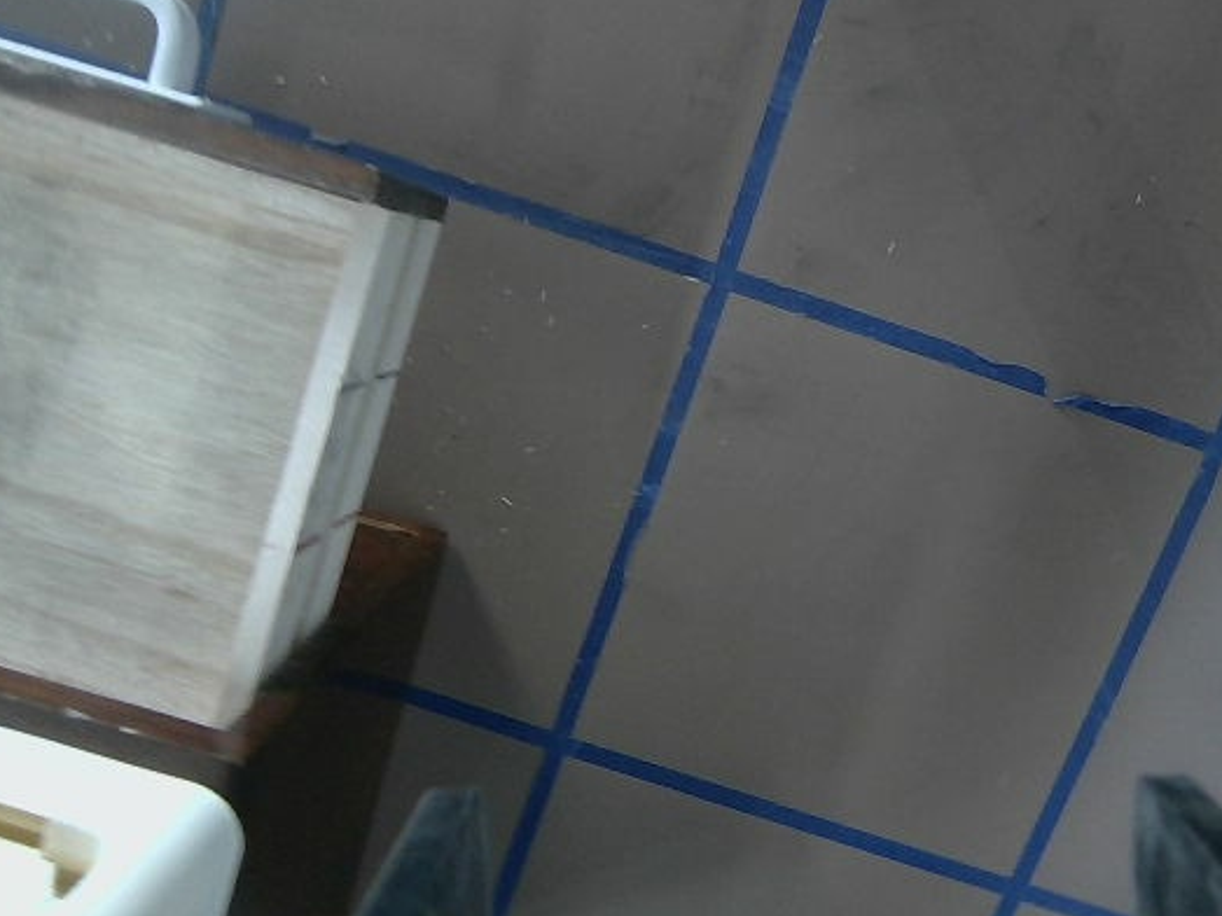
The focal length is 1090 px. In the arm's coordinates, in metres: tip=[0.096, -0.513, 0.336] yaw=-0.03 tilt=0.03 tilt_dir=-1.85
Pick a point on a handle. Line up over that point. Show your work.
Handle: at (174, 54)
Spot straight below the gripper: (759, 448)
Offset right in the image ~ -0.175 m
Offset up in the image ~ 0.149 m
Image right, in the arm's axes = (cos(yaw), sin(yaw)) = (cos(-0.03), sin(-0.03)) = (1.000, -0.030)
Image up, in the arm's axes = (-sin(yaw), cos(yaw)) = (0.030, 1.000)
Move = offset right * image right + offset up * image up = -0.175 * (1.000, -0.030) + 0.149 * (0.030, 1.000) = (-0.171, 0.154) m
Goal = tip + move = (0.096, -0.513) + (-0.171, 0.154) = (-0.075, -0.359) m
Length of the move = sqrt((-0.171)**2 + 0.154**2) = 0.230 m
Lined up to begin with (within 0.02 m)? 0.230 >= 0.02, so no
